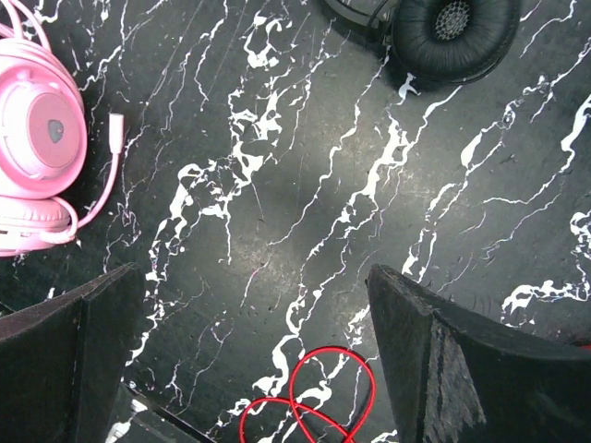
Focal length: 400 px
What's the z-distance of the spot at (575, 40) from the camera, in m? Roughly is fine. 0.30 metres
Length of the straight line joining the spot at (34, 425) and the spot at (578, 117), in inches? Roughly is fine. 15 inches
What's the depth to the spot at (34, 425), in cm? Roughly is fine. 8 centimetres
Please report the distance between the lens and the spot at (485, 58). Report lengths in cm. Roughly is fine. 24 centimetres
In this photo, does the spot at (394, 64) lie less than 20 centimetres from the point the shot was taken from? no
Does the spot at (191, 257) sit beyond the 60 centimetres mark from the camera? no
